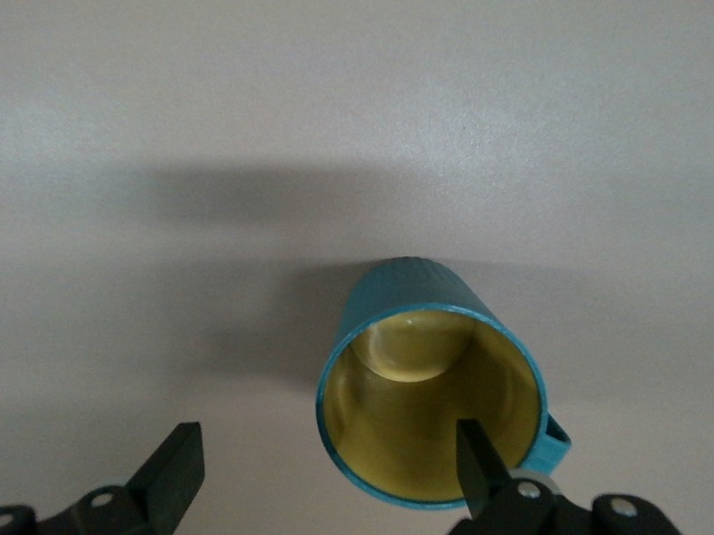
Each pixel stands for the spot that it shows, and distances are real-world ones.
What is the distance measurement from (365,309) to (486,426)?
7.9cm

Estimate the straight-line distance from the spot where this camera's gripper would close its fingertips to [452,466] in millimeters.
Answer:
56

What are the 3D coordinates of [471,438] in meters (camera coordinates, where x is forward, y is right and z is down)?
(0.133, 0.034, 0.052)

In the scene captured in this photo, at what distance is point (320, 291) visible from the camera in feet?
0.795

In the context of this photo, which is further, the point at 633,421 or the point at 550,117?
the point at 633,421

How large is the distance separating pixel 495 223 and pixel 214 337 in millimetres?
170

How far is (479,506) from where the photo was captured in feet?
0.391

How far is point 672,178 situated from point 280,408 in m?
0.250

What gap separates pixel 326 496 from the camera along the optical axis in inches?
10.72

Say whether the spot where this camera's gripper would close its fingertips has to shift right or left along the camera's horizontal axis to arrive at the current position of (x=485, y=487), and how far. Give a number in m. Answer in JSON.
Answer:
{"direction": "right", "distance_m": 0.044}

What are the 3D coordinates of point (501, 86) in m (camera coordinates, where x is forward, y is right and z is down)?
(0.214, 0.071, -0.091)

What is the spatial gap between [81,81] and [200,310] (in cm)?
13.3

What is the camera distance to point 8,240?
0.788ft

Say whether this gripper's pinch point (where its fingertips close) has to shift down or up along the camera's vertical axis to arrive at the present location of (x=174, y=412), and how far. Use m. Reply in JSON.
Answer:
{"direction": "down", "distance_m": 0.028}

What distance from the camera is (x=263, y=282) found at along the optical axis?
0.241 meters

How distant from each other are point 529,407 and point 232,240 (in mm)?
167

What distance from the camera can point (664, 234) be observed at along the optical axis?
228 mm

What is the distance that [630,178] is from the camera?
222 mm

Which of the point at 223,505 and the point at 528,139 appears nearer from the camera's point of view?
the point at 528,139

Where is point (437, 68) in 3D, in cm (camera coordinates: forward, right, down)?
(21.3, 3.9, -10.0)

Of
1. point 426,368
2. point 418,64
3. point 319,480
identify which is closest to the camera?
point 418,64

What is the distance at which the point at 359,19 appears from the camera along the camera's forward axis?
209mm

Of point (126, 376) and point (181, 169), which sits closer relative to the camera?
point (181, 169)

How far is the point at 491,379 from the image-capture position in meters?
0.203

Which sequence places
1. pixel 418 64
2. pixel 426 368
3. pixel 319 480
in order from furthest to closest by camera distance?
pixel 319 480
pixel 426 368
pixel 418 64

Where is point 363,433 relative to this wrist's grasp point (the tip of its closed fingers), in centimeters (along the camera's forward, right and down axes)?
(2.8, 1.2, 1.3)

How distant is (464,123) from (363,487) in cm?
17.4
